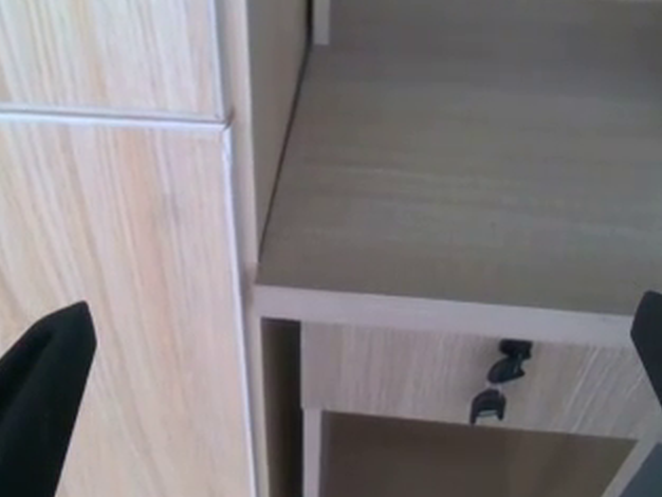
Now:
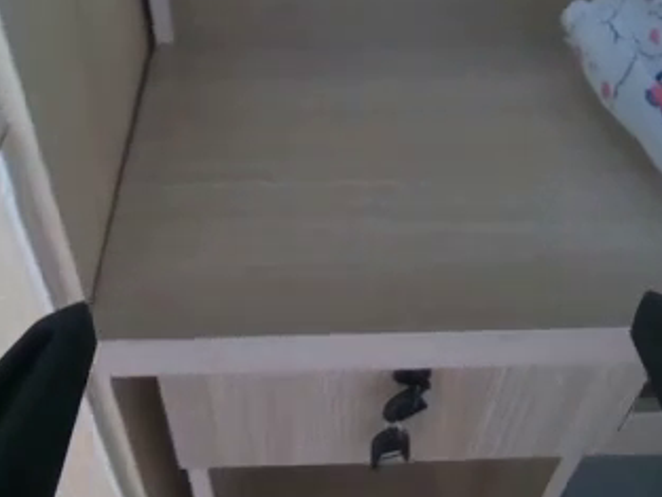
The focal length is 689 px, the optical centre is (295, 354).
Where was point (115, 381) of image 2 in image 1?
[264, 321]
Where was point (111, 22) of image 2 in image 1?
[292, 26]
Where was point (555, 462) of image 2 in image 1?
[630, 444]
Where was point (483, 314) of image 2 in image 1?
[584, 299]
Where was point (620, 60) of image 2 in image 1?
out of view
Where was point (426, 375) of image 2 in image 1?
[527, 346]
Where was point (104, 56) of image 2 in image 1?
[286, 55]
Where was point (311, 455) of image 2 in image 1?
[415, 409]
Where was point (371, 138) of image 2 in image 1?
[498, 143]
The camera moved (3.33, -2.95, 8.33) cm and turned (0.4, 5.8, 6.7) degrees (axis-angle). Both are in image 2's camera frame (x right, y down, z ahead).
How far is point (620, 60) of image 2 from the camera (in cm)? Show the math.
Match in image 1: out of view, so can't triangulate
Estimated depth ≈ 44.2 cm
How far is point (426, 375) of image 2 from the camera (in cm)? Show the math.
Match in image 1: (527, 346)
Lens distortion: small
Corrected for the turn = (527, 346) rotated by (-0.4, -5.8, -6.7) degrees = (450, 329)
Shift in y = 329 − 375 = -46 px
Pixels from centre = 329 − 354 = -25 px
Depth = (focal length × move down − pixels from centre × move ahead) / shift = (689 × (-2.95) − (-25) × 8.33) / (-46) = (-2032.55 − (-208.25)) / (-46) = -1824.3 / (-46) = 39.7 cm
